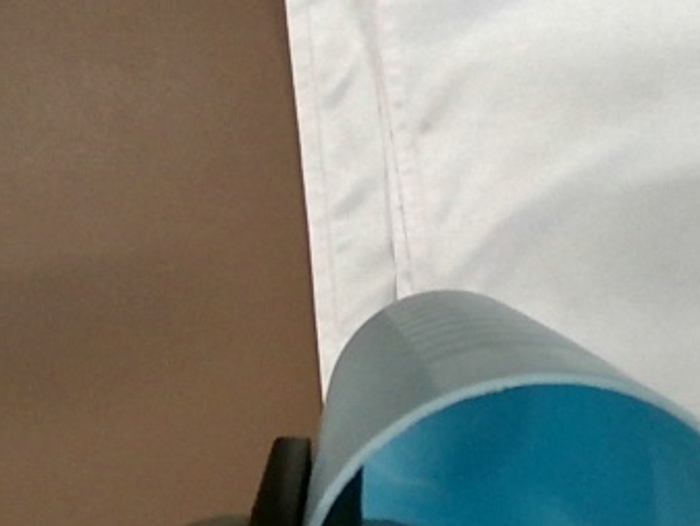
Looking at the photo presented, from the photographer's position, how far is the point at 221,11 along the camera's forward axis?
0.387 meters

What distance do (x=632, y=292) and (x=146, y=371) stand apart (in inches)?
9.99

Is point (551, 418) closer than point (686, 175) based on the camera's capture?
Yes

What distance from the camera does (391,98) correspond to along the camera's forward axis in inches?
15.41

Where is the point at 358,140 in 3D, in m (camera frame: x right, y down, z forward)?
(0.004, -0.061, 0.398)

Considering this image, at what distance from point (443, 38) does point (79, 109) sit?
0.183 meters

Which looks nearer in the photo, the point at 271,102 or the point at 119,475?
the point at 271,102

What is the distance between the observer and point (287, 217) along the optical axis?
40.7 cm

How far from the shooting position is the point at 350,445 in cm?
13.9

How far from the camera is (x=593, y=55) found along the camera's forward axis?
0.389 metres

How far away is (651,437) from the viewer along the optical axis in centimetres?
16.8

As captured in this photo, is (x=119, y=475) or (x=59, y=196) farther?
(x=119, y=475)

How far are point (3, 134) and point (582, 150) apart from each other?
289mm

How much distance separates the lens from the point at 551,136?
39.7cm

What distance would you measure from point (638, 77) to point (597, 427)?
258 millimetres

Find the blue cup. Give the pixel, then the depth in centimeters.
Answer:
[547, 495], 19.7 centimeters

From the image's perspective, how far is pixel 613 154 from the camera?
39.9 cm

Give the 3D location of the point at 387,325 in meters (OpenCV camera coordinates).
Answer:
(0.009, 0.015, 0.195)
